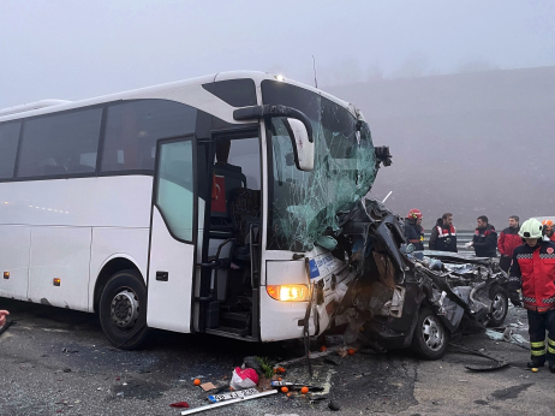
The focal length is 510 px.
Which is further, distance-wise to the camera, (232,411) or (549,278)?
(549,278)

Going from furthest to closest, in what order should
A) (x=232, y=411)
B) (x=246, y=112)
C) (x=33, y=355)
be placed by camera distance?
(x=33, y=355) > (x=246, y=112) > (x=232, y=411)

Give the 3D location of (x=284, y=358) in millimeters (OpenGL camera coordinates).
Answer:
(79, -1796, -6069)

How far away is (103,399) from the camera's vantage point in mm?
4921

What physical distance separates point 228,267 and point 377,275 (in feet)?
5.77

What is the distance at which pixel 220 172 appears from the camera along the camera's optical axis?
6055 mm

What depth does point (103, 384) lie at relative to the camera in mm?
5377

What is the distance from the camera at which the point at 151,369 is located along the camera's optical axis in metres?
5.87

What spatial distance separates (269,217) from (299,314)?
1.08 meters

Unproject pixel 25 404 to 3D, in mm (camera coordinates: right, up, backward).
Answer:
(-2339, -1826, -4772)

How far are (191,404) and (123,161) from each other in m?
3.35

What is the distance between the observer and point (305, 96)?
596 cm

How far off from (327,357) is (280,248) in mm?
1645

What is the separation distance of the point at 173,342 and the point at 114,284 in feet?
3.73

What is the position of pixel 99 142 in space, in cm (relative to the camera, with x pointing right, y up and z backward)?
(-243, 89, -701)

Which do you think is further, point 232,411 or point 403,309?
point 403,309

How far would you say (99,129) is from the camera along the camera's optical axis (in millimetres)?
7048

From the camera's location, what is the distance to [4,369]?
5844mm

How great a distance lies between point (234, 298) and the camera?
5.90 m

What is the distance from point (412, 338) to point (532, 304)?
1.48 metres

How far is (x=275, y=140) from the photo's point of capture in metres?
5.50

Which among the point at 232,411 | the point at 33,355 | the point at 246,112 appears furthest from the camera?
the point at 33,355
